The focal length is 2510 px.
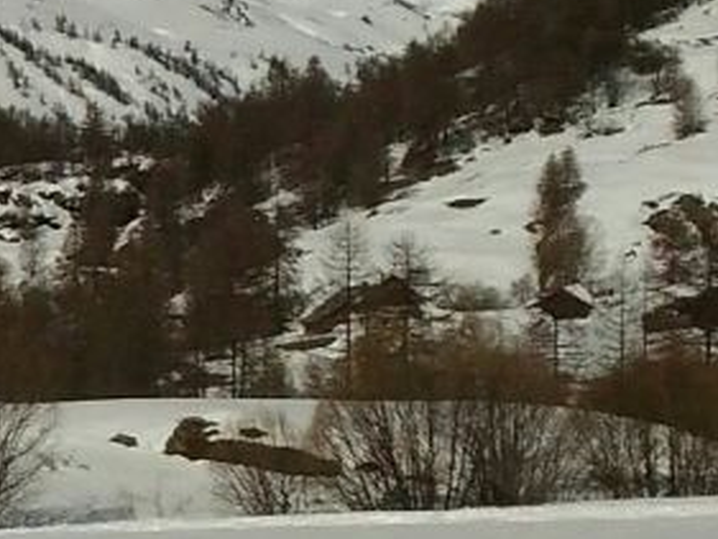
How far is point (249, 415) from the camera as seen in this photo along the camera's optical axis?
4828 centimetres

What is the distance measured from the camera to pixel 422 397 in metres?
44.5

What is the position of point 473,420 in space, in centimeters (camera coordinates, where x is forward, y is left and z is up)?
(4377, -173, -252)

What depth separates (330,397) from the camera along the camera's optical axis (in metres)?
45.6

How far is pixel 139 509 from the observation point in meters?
44.1

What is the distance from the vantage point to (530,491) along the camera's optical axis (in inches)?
1726

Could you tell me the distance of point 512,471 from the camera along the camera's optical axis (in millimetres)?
43488

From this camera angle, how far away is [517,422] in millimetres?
44225

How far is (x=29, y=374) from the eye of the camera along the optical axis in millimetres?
58929

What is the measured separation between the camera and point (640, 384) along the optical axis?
5052 cm
